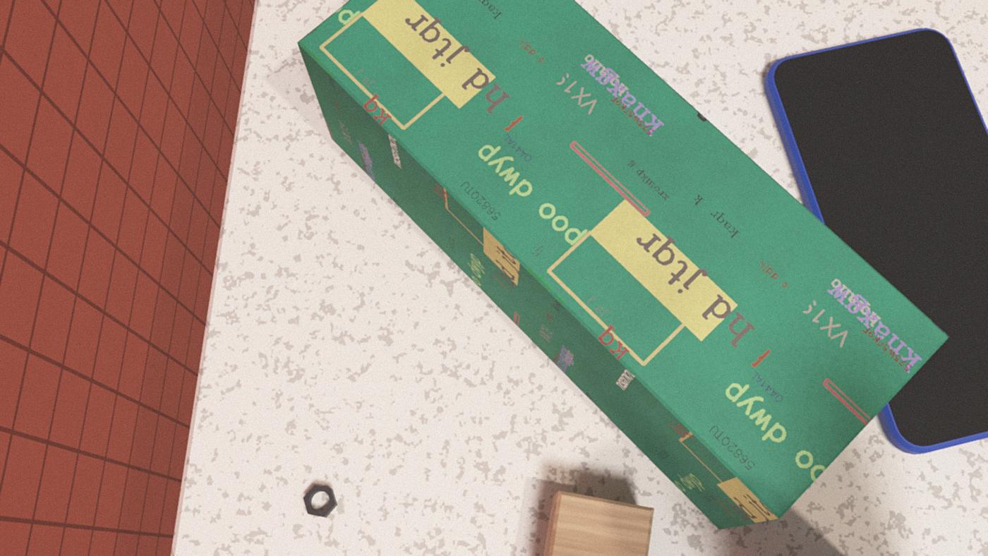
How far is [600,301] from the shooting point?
10.87 inches

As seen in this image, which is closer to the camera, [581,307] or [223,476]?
[581,307]

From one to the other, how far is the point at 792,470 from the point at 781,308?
1.76 inches

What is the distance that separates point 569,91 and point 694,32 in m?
0.110

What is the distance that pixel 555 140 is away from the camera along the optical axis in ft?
0.952

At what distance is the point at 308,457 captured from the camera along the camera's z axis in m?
0.334

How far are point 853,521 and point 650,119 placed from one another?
0.501ft

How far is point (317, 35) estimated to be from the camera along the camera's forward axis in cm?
29.9

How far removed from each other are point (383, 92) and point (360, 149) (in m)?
0.048

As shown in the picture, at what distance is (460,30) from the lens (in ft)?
0.985

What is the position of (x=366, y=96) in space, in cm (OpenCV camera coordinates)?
(-3.8, -5.4, 29.4)

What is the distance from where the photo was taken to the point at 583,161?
28.8 centimetres

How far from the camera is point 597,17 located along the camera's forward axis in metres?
0.383

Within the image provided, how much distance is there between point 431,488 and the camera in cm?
33.1

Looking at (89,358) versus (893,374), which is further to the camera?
(89,358)

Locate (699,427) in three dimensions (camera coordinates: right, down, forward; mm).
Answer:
(56, 40, 266)

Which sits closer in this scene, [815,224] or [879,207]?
[815,224]

